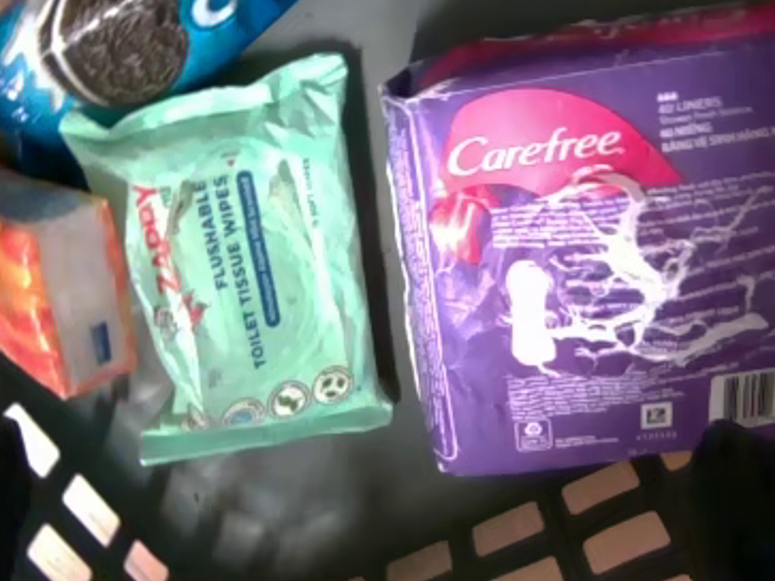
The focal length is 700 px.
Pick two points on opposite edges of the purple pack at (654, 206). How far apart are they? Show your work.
Actual size ~ 12.0 cm
Opposite edges: (633, 18), (683, 449)
Apparent size = sqrt((683 - 633)**2 + (449 - 18)**2) = 434 px
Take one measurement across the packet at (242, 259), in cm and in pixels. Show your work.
Actual size ~ 11.6 cm
Opposite edges: (202, 93), (286, 440)
Apparent size = sqrt((286 - 202)**2 + (440 - 93)**2) = 357 px
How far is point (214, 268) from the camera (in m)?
0.20
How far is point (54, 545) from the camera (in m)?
0.23
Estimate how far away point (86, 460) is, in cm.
25.6
